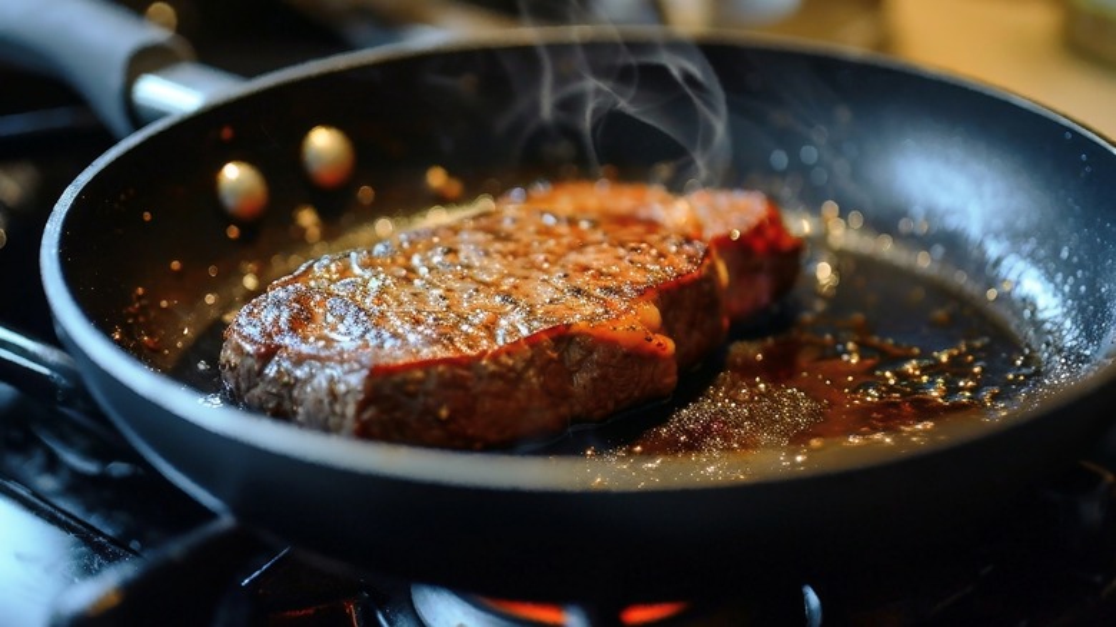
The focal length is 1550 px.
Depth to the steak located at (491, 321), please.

Close to 38.0 centimeters.

